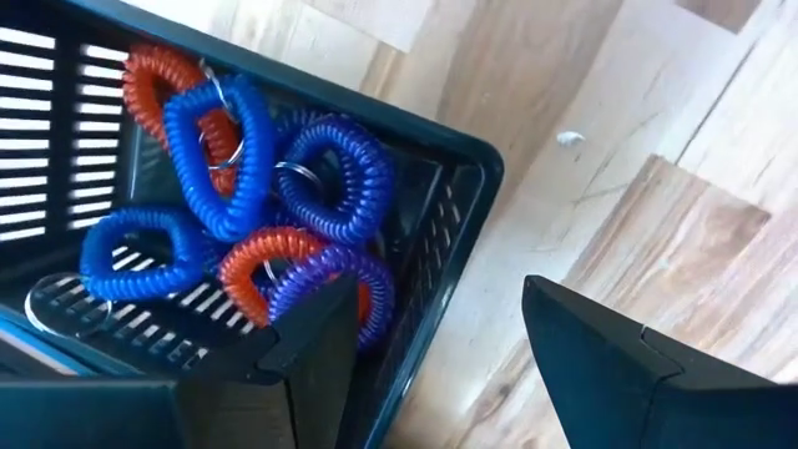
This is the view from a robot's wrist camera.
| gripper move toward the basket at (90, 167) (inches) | 5.3 to the left, 0.9 up, 2.4 forward |
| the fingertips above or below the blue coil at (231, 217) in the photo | below |
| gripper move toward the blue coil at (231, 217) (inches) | 2.6 to the left, 0.5 up, 1.1 forward |
